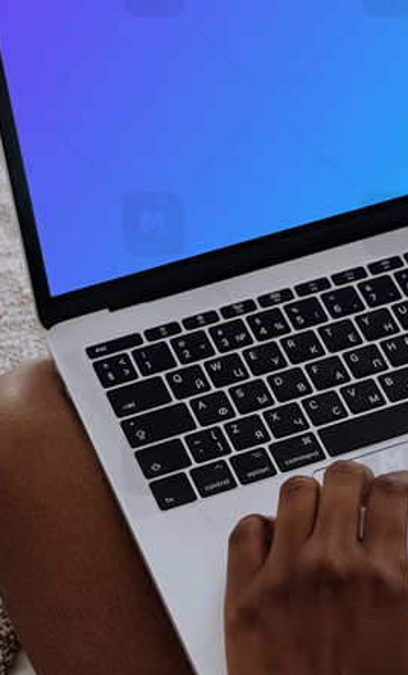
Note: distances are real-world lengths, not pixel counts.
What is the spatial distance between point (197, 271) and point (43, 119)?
122 mm

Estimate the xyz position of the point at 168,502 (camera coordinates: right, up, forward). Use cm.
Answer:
(-2, -9, 70)

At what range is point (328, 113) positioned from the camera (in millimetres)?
764

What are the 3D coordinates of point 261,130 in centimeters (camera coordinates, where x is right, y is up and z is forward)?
(3, 12, 76)

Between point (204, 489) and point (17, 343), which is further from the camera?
point (17, 343)

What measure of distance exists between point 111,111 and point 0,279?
0.27 metres

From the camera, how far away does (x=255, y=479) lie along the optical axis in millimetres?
713

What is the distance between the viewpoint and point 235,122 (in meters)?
0.75

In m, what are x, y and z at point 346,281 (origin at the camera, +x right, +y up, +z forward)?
(0.08, 0.03, 0.78)

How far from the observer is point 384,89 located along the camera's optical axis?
769 millimetres

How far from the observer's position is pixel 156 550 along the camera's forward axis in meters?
0.69

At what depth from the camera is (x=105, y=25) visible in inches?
28.1

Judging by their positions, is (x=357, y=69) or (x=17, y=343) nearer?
(x=357, y=69)

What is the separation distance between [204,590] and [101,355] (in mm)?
153

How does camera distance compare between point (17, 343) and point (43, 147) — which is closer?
point (43, 147)

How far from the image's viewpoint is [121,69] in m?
0.72

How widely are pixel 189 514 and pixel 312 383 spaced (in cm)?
11

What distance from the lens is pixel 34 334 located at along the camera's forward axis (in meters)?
0.95

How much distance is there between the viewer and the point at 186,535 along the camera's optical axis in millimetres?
694

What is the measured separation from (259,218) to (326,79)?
0.28ft

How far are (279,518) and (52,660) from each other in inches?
6.0
